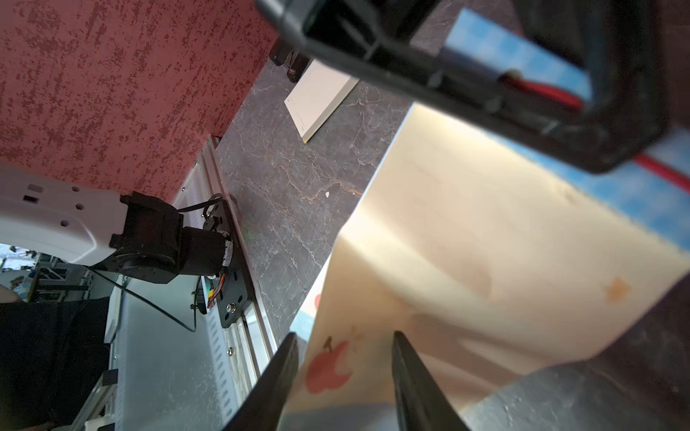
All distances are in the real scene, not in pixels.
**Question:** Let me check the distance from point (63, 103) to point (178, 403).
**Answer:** around 506 mm

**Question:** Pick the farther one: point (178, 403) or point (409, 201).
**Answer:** point (178, 403)

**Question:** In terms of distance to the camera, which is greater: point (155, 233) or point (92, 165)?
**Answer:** point (92, 165)

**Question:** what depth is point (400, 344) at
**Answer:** around 85 mm

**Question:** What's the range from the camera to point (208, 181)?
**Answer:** around 509 mm

